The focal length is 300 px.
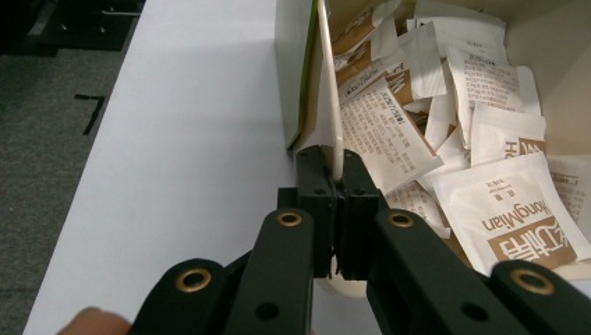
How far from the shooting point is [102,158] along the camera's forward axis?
195 millimetres

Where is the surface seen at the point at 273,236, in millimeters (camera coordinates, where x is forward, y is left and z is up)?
(68, 5, -15)

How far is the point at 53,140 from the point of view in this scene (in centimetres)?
93.4

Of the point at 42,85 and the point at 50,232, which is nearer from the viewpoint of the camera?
the point at 50,232

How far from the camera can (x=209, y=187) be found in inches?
7.60

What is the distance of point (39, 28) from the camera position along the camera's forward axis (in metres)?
1.16

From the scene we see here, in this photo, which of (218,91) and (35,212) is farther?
(35,212)

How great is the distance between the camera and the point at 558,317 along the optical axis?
0.05m

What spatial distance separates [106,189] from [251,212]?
90 mm

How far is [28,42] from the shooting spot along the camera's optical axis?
111.8 cm

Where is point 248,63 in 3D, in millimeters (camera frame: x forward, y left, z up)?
(254, 39, 87)

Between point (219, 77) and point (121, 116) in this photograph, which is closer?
point (121, 116)

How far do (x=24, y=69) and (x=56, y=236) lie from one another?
0.67 meters

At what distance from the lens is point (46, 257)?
0.76 meters

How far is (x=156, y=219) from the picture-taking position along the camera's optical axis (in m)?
0.18

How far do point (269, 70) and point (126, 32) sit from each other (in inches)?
47.47

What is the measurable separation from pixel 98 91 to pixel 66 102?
10.3cm

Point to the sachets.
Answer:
(502, 203)
